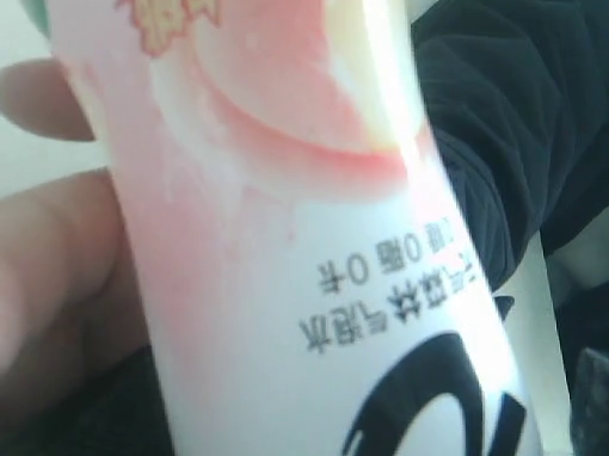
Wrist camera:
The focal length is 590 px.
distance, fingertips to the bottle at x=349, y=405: 0.044m
